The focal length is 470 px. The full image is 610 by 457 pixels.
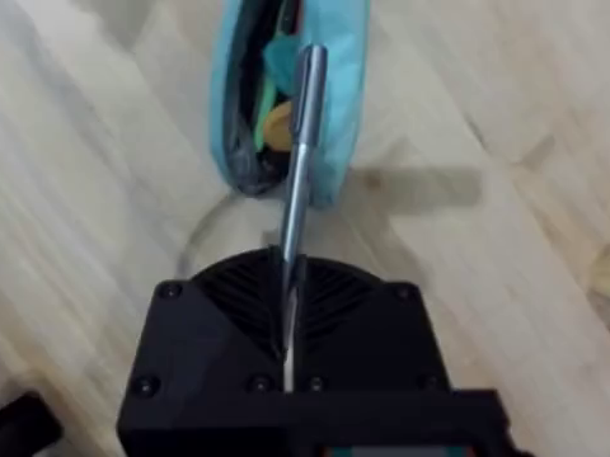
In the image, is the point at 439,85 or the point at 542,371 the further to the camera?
the point at 542,371

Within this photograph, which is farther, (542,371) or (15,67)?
(542,371)

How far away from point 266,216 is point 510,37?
223 millimetres

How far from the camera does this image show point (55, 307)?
1.190 feet

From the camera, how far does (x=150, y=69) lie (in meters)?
0.34

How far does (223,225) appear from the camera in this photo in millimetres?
358

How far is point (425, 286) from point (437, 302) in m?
0.02

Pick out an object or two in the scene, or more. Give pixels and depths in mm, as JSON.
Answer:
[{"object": "pen", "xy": [303, 166], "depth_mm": 186}]

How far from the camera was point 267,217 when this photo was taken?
1.173 ft

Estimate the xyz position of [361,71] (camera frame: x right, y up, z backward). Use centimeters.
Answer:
(3.4, 9.6, -28.3)

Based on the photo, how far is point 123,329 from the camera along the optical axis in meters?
0.37

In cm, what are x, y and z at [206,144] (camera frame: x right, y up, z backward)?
(-7.5, 6.4, -35.0)

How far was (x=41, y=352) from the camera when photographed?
367 millimetres

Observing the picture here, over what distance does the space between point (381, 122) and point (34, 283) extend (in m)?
0.30

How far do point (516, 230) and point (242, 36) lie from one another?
246 millimetres

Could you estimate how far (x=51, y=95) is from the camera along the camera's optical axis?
34.3 centimetres

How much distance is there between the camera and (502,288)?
1.204 ft
